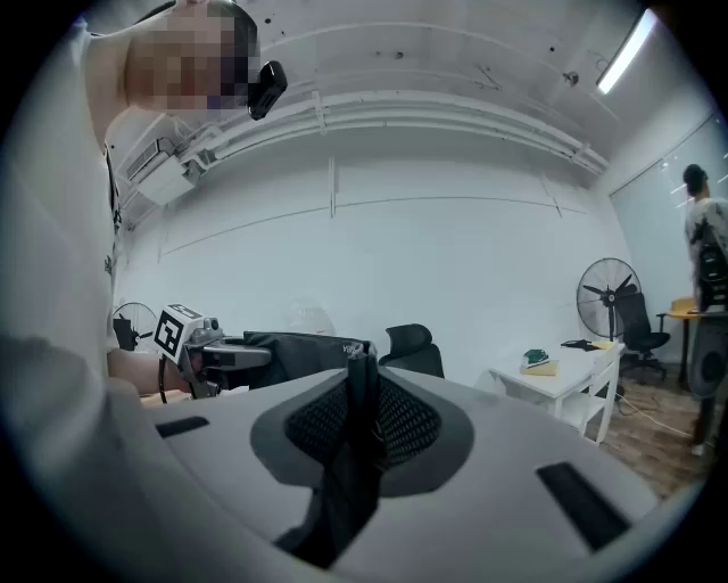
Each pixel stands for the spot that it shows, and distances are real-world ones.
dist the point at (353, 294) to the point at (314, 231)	63cm
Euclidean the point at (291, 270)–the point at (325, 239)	38cm
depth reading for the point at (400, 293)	125cm
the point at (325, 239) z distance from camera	136cm
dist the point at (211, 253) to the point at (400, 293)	196cm
